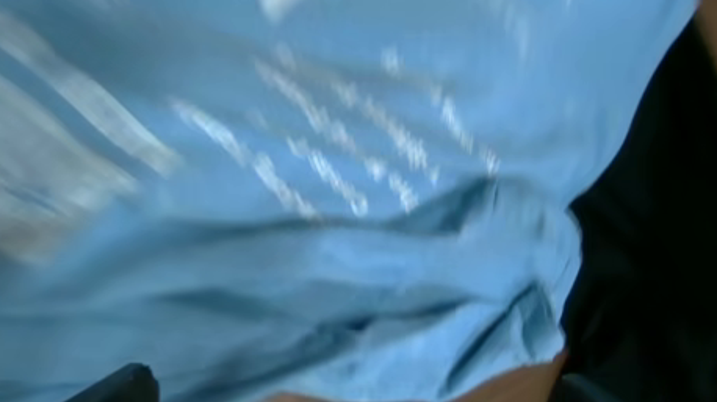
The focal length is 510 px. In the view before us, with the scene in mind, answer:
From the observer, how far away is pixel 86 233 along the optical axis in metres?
0.196

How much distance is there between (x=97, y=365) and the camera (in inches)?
7.82

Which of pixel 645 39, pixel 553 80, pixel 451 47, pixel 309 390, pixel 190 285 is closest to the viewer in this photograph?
pixel 190 285

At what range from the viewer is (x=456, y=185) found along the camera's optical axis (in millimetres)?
292

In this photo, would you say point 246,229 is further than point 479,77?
No

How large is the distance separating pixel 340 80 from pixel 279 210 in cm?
7.1

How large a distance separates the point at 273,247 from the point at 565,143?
0.215 meters

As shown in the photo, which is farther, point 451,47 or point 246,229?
point 451,47

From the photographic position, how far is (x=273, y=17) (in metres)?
0.233

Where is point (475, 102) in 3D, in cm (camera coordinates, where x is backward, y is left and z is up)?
(-29.7, -6.8, 5.7)

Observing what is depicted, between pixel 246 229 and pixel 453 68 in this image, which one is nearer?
pixel 246 229

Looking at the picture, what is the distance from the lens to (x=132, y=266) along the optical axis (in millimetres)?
204

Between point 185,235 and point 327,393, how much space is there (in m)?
0.107

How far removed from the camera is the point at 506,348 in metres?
0.317

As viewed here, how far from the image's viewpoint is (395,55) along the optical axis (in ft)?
0.878

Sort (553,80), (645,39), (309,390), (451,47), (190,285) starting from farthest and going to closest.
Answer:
(645,39) > (553,80) > (451,47) > (309,390) > (190,285)

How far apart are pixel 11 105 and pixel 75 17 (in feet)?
0.133

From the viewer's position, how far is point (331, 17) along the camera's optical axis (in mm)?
248

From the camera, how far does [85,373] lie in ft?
0.643

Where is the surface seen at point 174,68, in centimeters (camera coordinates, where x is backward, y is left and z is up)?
(-21.1, 7.6, 5.5)

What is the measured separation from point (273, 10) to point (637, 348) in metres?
0.361

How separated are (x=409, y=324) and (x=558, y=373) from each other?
138mm

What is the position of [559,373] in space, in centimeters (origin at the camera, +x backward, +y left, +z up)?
(-34.6, -13.8, -11.8)
